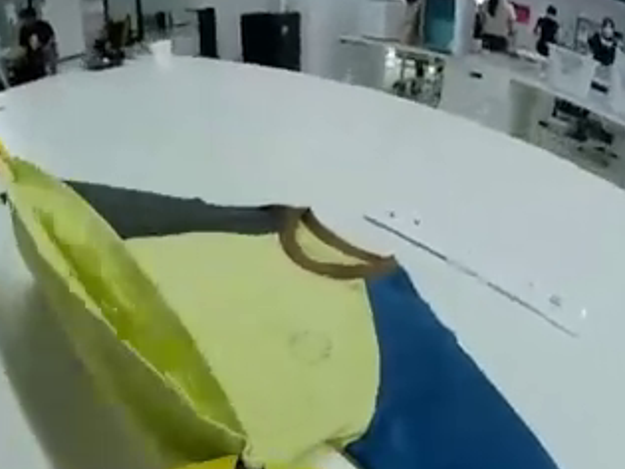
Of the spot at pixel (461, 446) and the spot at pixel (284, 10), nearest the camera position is the spot at pixel (461, 446).
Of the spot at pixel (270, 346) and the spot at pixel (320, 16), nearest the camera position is the spot at pixel (270, 346).
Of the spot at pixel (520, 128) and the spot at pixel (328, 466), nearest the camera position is the spot at pixel (328, 466).
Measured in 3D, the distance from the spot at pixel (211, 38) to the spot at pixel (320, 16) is 3.8 ft.
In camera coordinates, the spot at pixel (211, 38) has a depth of 10.9 ft.
